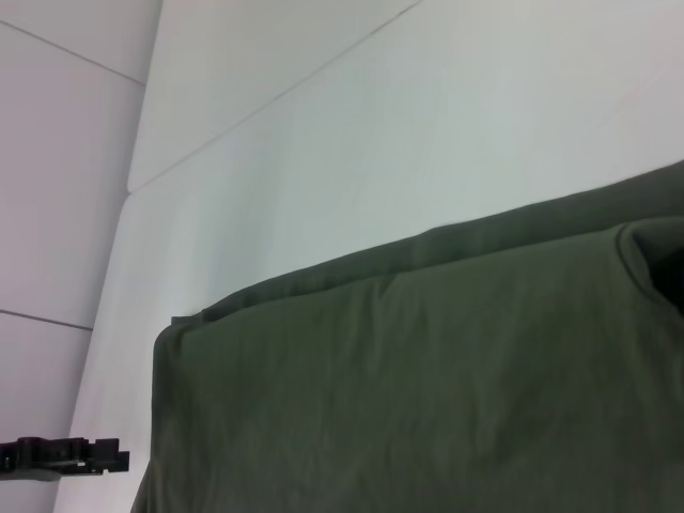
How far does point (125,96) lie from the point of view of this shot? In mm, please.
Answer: 997 mm
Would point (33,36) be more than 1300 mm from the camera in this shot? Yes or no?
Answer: no
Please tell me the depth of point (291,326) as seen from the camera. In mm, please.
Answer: 497 mm
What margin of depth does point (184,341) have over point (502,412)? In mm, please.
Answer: 257 mm
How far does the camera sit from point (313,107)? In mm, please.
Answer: 571 mm
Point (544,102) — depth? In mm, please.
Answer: 362 mm
